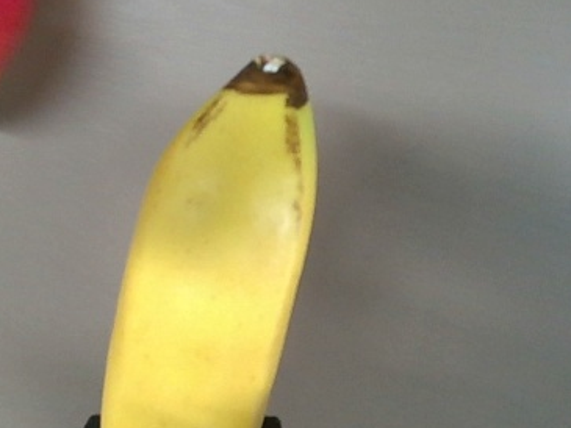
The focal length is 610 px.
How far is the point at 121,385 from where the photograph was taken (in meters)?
0.118

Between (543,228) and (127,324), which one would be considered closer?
(127,324)

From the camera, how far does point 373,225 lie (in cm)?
21.9

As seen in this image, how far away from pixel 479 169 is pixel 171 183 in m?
0.134

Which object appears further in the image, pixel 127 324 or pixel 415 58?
pixel 415 58

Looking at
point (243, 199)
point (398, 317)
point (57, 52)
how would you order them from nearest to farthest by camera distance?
point (243, 199)
point (57, 52)
point (398, 317)

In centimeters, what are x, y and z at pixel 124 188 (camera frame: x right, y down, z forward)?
(-5.8, -0.9, 21.5)

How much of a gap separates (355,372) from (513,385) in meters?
0.058

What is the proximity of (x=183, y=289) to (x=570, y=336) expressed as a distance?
0.558 ft

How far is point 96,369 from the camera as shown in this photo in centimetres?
23.1

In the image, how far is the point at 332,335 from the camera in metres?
0.228

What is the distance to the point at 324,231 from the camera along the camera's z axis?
21.9 centimetres

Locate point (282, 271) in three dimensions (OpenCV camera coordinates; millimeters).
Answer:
(-1, 11, 113)

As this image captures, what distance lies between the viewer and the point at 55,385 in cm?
23.2

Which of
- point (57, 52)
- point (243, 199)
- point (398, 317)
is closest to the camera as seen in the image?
point (243, 199)

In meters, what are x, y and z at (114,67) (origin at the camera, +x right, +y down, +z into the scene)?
(-0.059, -0.050, 0.207)

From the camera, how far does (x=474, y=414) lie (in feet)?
0.769

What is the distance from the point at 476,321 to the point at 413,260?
3.3 cm

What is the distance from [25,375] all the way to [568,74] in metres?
0.226

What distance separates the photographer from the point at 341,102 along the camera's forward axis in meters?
0.209

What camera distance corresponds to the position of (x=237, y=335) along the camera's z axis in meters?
0.114

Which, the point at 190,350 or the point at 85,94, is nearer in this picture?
the point at 190,350

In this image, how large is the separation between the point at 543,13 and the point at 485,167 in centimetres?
5.1
